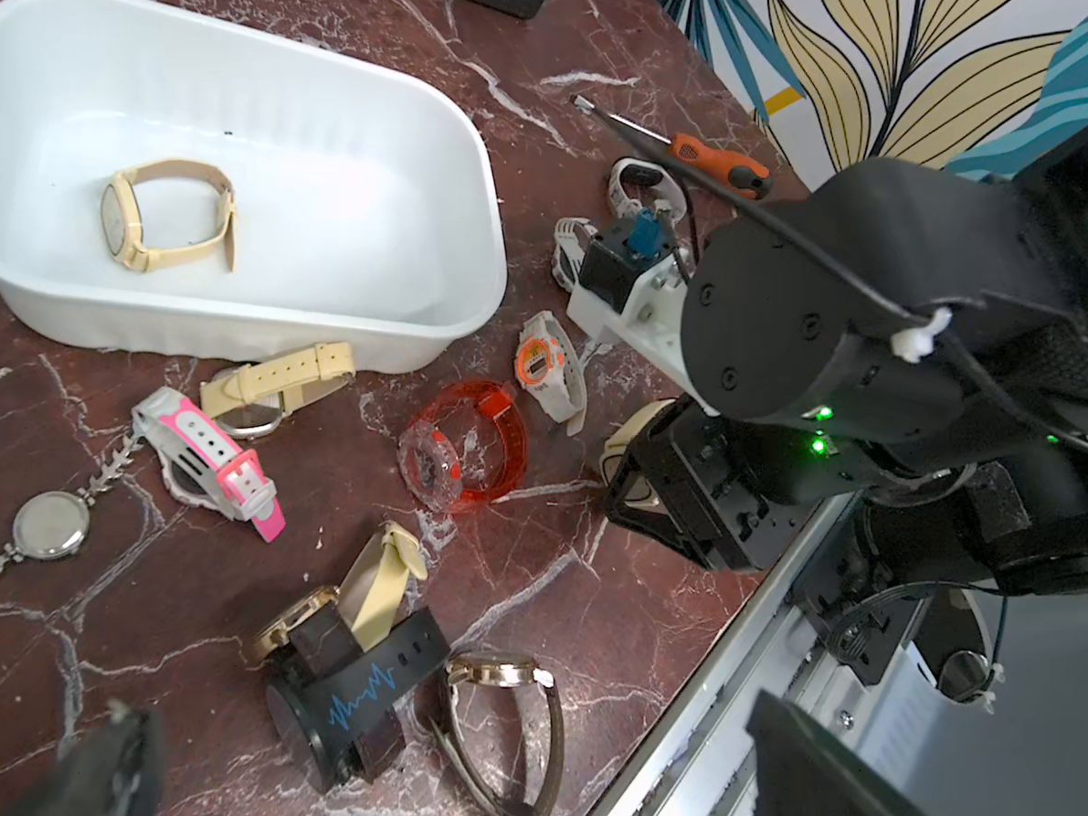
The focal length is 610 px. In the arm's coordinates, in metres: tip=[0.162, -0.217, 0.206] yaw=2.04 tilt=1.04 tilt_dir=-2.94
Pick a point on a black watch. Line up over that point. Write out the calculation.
Black watch: at (357, 689)
Going straight down, the gripper lands at: (256, 740)
Offset right in the picture ≈ 0.024 m
Offset up in the picture ≈ 0.015 m
Picture right, in the arm's axes = (cos(yaw), sin(yaw)) = (cos(2.04), sin(2.04)) = (-0.452, 0.892)
Picture up, in the arm's axes = (-sin(yaw), cos(yaw)) = (-0.892, -0.452)
Move = offset right × picture right + offset up × picture up = 0.024 × (-0.452, 0.892) + 0.015 × (-0.892, -0.452) = (-0.024, 0.015) m
Goal = tip + move = (0.162, -0.217) + (-0.024, 0.015) = (0.138, -0.202) m
Length of the move = √((-0.024)² + 0.015²) = 0.028 m
Lined up before the move (within 0.02 m)? 0.028 ≥ 0.02, so no
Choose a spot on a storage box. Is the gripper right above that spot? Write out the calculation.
Storage box: at (339, 215)
Going straight down, the gripper lands at: (256, 740)
Offset right in the picture ≈ 0.008 m
Offset up in the picture ≈ 0.264 m
Picture right, in the arm's axes = (cos(yaw), sin(yaw)) = (cos(2.04), sin(2.04)) = (-0.452, 0.892)
Picture up, in the arm's axes = (-sin(yaw), cos(yaw)) = (-0.892, -0.452)
Move = offset right × picture right + offset up × picture up = 0.008 × (-0.452, 0.892) + 0.264 × (-0.892, -0.452) = (-0.239, -0.112) m
Goal = tip + move = (0.162, -0.217) + (-0.239, -0.112) = (-0.077, -0.329) m
Length of the move = √((-0.239)² + (-0.112)²) = 0.264 m
Lined up (within 0.02 m)? 0.264 ≥ 0.02, so no
